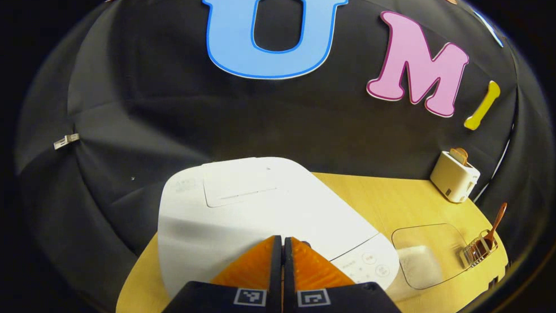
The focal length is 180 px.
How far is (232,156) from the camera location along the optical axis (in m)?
0.56

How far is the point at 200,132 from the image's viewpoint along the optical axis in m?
0.49

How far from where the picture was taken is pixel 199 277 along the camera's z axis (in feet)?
0.35

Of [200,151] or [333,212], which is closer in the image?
[333,212]

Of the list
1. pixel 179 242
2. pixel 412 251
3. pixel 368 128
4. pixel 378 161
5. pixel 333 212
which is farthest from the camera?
pixel 378 161

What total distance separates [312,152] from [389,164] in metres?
0.29

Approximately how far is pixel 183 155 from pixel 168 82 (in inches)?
10.91

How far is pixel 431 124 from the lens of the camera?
1.351 feet

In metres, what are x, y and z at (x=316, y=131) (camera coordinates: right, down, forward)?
(0.104, -0.077, 0.474)

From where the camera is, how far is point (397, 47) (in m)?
0.28

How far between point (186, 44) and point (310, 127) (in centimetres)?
40.5

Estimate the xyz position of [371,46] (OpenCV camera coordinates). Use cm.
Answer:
(20.9, -28.9, 29.7)

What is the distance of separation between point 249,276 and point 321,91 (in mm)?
417

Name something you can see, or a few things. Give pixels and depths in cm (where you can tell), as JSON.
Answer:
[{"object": "cooker", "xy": [261, 209], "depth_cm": 18.8}, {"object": "holder", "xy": [479, 249]}, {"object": "panel", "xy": [369, 266], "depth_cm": 11.8}, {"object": "clear tray", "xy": [425, 255]}]

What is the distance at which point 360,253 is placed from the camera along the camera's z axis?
13.3 centimetres

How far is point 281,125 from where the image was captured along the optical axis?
0.47 m

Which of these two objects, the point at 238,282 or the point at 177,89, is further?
the point at 177,89

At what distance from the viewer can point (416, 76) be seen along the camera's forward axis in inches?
12.57
